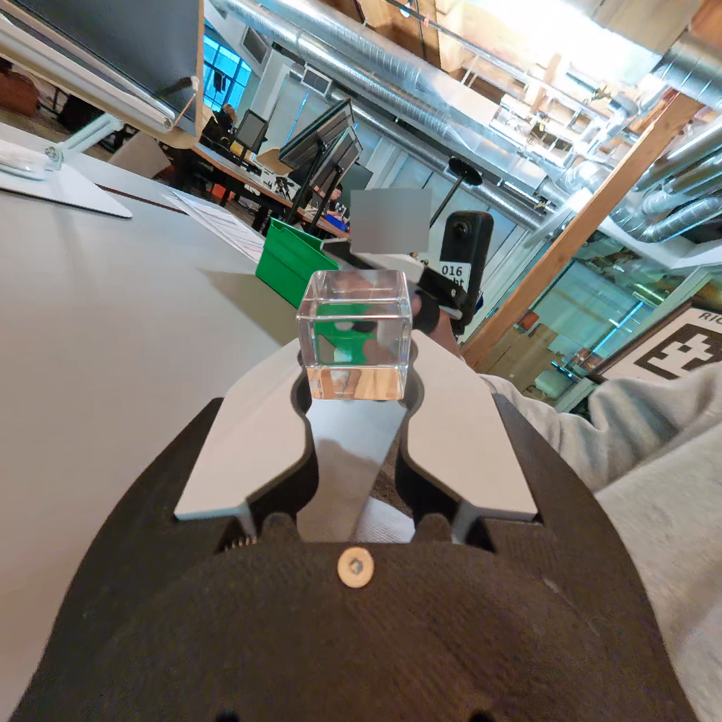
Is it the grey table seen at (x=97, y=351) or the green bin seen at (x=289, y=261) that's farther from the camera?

The green bin

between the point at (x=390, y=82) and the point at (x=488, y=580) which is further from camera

The point at (x=390, y=82)

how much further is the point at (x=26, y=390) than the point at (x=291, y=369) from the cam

Approximately 2.4 inches

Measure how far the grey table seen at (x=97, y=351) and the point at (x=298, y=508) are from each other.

Approximately 8.8 inches

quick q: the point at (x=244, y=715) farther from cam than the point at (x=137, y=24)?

Nope

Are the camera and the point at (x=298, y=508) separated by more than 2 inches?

Yep

